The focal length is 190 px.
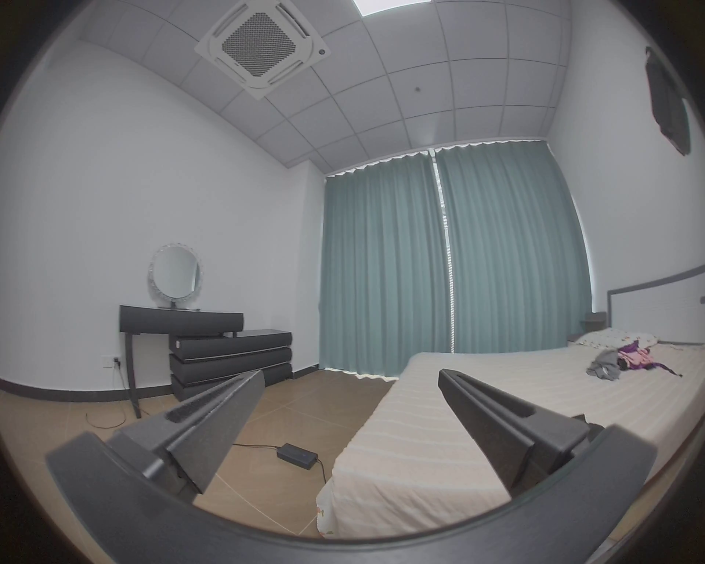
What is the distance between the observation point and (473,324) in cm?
171.1

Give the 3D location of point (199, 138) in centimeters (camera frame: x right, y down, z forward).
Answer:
(-156.1, -147.1, 132.4)

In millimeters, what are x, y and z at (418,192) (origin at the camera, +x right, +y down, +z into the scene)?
(829, -1108, 2137)

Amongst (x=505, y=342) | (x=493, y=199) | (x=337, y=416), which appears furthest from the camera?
(x=493, y=199)

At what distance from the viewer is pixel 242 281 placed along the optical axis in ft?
6.30

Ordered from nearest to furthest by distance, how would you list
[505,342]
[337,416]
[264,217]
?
[337,416]
[505,342]
[264,217]

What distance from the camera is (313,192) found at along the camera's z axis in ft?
8.30

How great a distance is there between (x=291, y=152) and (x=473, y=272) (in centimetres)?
272.8

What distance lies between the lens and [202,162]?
1413mm

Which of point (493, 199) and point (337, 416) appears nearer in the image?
point (337, 416)

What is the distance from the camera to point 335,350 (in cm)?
236.8

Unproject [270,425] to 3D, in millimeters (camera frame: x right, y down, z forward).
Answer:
(-552, 969, 1043)

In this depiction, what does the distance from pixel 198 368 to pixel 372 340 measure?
1.76 meters

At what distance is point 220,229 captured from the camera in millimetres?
1688

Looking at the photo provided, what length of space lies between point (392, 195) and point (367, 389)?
2308 mm

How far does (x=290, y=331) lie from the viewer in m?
2.10

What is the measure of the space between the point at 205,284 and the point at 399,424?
1901 millimetres

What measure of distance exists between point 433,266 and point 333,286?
4.127 feet

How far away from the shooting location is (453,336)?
1.78m

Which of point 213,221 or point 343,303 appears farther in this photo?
point 343,303

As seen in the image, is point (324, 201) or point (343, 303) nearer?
point (343, 303)

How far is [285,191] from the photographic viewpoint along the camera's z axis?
2.47 meters

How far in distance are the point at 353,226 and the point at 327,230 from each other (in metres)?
0.41
